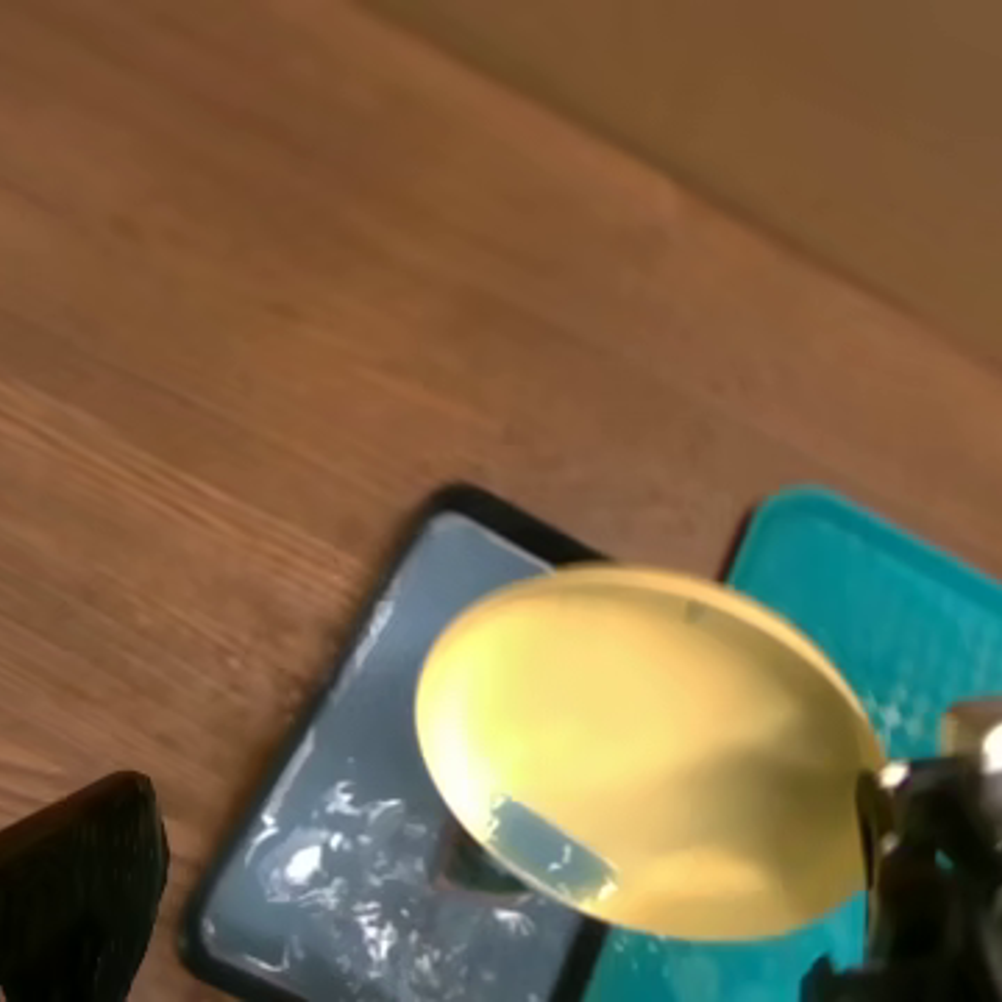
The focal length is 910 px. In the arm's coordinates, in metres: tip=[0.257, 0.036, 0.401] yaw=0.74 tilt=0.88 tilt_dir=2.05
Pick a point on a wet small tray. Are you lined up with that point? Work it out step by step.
Wet small tray: at (338, 839)
Going straight down, the gripper lands at: (361, 860)
Error right in the picture ≈ -0.012 m
Error up in the picture ≈ 0.009 m
Picture right, in the arm's axes = (cos(yaw), sin(yaw)) = (cos(0.74), sin(0.74)) = (0.738, 0.674)
Picture up, in the arm's axes = (-sin(yaw), cos(yaw)) = (-0.674, 0.738)
Move = error right · picture right + error up · picture up = -0.012 · (0.738, 0.674) + 0.009 · (-0.674, 0.738) = (-0.015, -0.001) m
New position = tip + move = (0.257, 0.036) + (-0.015, -0.001) = (0.242, 0.035) m
Distance to move = √((-0.015)² + (-0.001)²) = 0.015 m
Lined up (within 0.02 m)? 0.015 < 0.02, so yes
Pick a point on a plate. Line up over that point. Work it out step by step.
Plate: at (644, 736)
Going straight down, the gripper lands at: (361, 860)
Error right in the picture ≈ 0.096 m
Error up in the picture ≈ 0.046 m
Picture right, in the arm's axes = (cos(yaw), sin(yaw)) = (cos(0.74), sin(0.74)) = (0.738, 0.674)
Picture up, in the arm's axes = (-sin(yaw), cos(yaw)) = (-0.674, 0.738)
Move = error right · picture right + error up · picture up = 0.096 · (0.738, 0.674) + 0.046 · (-0.674, 0.738) = (0.040, 0.099) m
New position = tip + move = (0.257, 0.036) + (0.040, 0.099) = (0.297, 0.135) m
Distance to move = √(0.040² + 0.099²) = 0.107 m
Lined up already (within 0.02 m)? 0.107 ≥ 0.02, so no
